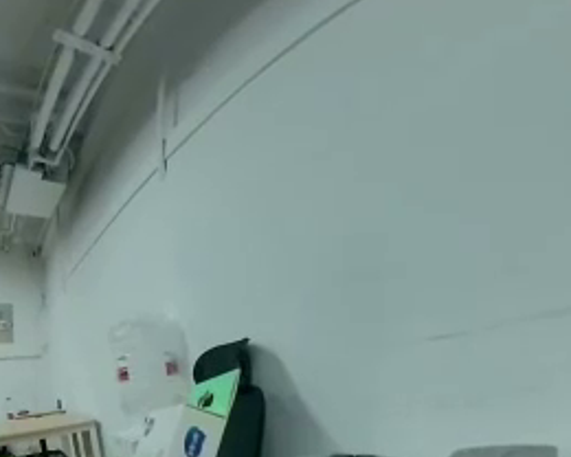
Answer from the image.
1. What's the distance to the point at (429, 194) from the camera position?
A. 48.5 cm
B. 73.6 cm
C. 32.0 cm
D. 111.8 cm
B.
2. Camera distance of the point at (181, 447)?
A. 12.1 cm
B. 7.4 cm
A.
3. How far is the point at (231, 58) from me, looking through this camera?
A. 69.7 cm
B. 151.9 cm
B.
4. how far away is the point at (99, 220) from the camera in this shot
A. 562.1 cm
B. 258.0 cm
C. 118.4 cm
B.
